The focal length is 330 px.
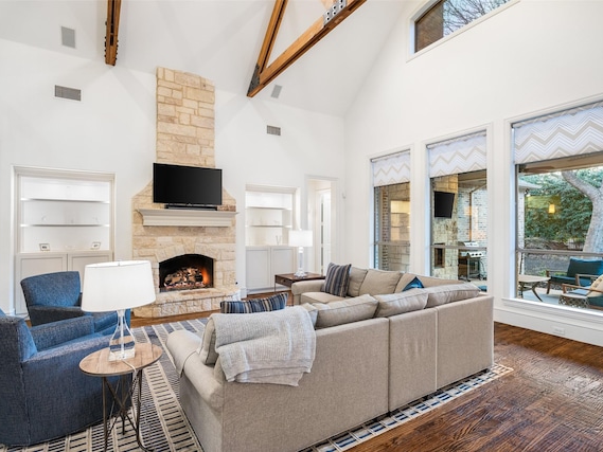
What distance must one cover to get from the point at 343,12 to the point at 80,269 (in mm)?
5270

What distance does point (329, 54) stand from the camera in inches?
250

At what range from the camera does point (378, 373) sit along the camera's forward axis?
89.4 inches

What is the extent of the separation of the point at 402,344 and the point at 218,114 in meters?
5.15

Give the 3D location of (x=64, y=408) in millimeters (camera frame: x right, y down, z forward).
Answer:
(-1506, 1155, 2034)

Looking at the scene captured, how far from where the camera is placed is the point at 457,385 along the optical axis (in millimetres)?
2828

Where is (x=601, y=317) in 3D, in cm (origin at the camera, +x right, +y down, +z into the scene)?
(335, 102, 386)

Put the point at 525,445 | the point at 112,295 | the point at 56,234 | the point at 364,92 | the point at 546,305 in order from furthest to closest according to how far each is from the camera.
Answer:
the point at 364,92
the point at 56,234
the point at 546,305
the point at 525,445
the point at 112,295

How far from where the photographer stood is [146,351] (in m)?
2.02

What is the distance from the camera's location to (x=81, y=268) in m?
5.06

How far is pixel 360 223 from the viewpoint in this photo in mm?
7173

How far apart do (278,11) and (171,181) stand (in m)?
3.18

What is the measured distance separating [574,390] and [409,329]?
1603mm

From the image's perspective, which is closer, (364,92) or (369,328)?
(369,328)

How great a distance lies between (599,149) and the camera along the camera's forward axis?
13.0 ft

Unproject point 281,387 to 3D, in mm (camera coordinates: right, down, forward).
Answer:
(-114, 894, 1824)

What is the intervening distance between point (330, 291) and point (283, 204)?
3266 mm

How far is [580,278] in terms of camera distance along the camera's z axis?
4.17 meters

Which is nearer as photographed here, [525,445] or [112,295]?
[112,295]

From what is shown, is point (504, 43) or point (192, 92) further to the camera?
point (192, 92)

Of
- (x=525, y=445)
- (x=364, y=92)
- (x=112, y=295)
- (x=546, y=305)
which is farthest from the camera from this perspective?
(x=364, y=92)

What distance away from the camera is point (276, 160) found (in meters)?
6.66

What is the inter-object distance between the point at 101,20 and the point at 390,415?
19.6ft
